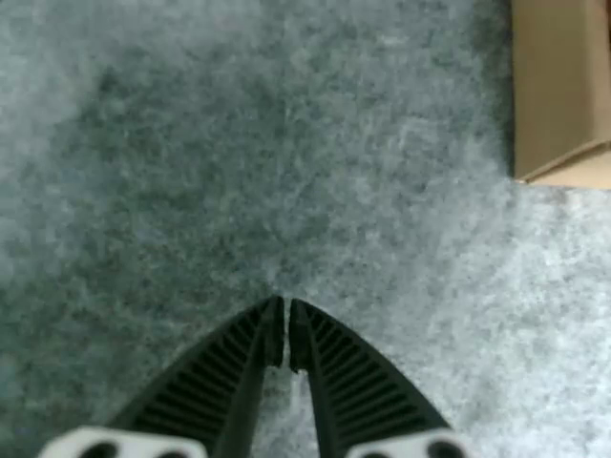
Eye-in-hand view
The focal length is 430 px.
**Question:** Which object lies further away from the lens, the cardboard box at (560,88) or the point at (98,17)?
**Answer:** Looks like the point at (98,17).

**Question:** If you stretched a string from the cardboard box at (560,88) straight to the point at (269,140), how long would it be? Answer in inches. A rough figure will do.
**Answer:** Estimated: 3 inches.

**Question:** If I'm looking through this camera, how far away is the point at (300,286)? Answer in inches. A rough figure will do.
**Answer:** 5 inches or so.

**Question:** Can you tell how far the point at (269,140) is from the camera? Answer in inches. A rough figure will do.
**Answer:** The camera is 5 inches from the point at (269,140).

